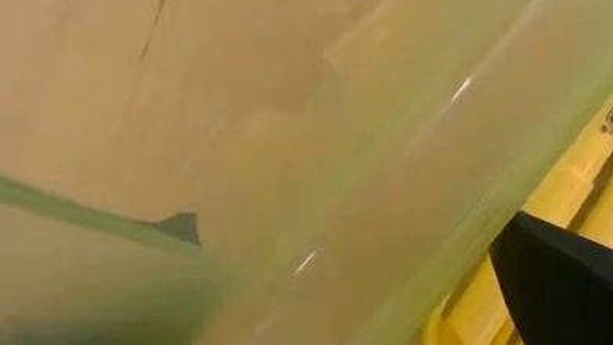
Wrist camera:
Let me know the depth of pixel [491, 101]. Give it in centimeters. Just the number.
17.0
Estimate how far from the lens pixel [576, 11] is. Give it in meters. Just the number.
0.176
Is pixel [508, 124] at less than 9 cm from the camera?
No.
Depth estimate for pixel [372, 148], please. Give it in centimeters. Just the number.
16.7
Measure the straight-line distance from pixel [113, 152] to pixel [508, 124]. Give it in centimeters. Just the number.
12.9
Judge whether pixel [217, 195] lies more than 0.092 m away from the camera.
Yes.
